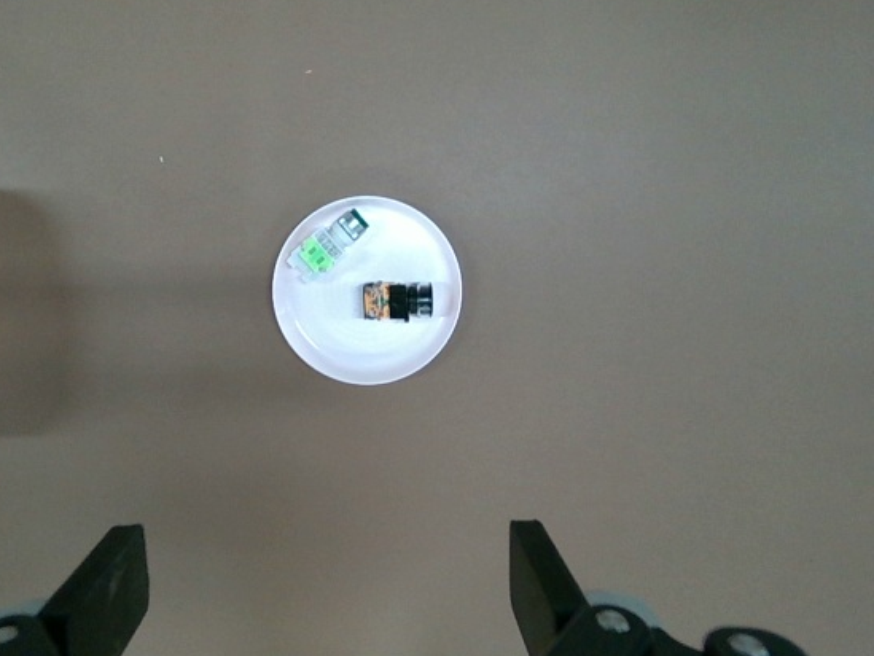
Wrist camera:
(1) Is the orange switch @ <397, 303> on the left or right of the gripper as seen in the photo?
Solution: right
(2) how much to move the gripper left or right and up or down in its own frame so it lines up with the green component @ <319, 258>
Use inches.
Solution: left by 1.2 in / up by 2.3 in
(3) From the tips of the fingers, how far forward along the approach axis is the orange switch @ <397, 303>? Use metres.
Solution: ~0.431 m
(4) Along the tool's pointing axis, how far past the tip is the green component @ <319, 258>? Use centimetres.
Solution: ~43.1 cm
